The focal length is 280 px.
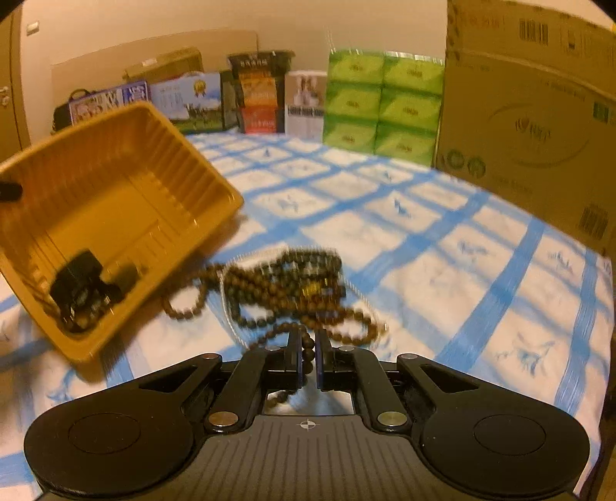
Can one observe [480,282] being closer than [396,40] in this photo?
Yes

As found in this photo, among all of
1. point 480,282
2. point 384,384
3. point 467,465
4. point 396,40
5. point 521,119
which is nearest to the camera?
point 467,465

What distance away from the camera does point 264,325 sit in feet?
0.731

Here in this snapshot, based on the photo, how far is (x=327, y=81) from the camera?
0.557 m

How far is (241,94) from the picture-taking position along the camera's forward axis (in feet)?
2.355

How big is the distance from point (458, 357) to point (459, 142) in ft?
1.484

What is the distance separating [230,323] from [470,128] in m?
0.526

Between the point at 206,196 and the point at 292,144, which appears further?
the point at 292,144

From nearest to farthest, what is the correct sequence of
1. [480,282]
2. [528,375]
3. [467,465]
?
[467,465]
[528,375]
[480,282]

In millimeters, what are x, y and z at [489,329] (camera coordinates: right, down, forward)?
(164, 57, 215)

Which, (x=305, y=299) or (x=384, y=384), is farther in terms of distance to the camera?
(x=305, y=299)

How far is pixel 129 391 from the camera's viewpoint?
0.059 m

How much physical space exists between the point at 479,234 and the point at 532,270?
92mm

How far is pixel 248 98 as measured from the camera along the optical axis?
721 mm

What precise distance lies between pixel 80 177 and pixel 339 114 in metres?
0.537

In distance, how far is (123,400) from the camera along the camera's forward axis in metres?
0.055

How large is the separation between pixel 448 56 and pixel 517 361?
0.528 metres

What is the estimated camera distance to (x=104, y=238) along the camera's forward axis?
262 millimetres

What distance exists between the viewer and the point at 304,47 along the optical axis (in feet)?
4.221

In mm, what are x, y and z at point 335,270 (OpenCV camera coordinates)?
(28, 4, 269)

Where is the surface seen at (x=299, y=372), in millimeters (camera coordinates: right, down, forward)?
(-2, 34, 89)

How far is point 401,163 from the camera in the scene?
1.834ft

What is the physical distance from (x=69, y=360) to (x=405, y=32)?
1.423m
